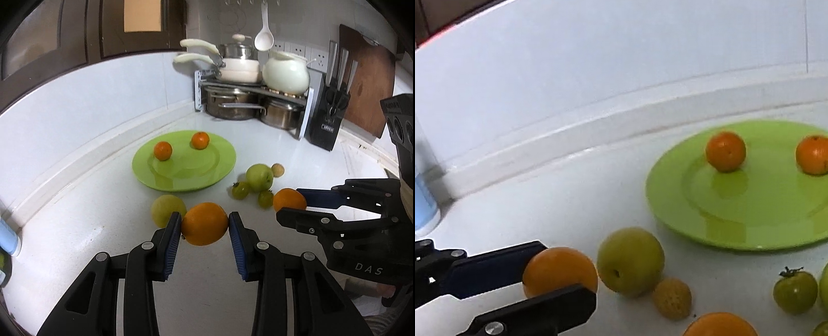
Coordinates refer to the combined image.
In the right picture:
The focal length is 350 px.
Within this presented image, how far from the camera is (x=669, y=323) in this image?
22.0 cm

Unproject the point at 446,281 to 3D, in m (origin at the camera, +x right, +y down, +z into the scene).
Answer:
(-0.084, 0.045, 0.143)

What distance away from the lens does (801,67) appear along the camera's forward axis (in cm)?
46.4

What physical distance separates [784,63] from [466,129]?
1.561 ft

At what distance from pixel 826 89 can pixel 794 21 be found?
0.117 metres

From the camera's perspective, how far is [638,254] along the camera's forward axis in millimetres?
235

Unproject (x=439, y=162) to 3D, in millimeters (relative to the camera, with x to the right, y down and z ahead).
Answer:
(-304, -27, 532)

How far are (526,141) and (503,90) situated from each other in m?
0.085

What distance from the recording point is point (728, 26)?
44.3cm

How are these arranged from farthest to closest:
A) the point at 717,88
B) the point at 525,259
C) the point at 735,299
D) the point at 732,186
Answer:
the point at 717,88 → the point at 732,186 → the point at 735,299 → the point at 525,259

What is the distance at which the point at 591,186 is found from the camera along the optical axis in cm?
42.0

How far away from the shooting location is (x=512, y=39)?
1.483 feet

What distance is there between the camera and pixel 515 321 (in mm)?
116

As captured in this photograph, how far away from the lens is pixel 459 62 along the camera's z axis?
1.512ft

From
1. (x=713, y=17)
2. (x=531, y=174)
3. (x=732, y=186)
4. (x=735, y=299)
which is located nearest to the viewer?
(x=735, y=299)

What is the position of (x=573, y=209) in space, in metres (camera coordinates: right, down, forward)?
(-0.053, 0.043, 0.388)

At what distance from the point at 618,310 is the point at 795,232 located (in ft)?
0.480

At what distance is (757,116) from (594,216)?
0.269m

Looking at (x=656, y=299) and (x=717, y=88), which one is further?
(x=717, y=88)

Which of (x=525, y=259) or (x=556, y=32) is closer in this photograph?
(x=525, y=259)

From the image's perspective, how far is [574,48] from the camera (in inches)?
18.18

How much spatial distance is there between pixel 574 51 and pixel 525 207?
212mm

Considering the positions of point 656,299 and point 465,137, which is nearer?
point 656,299
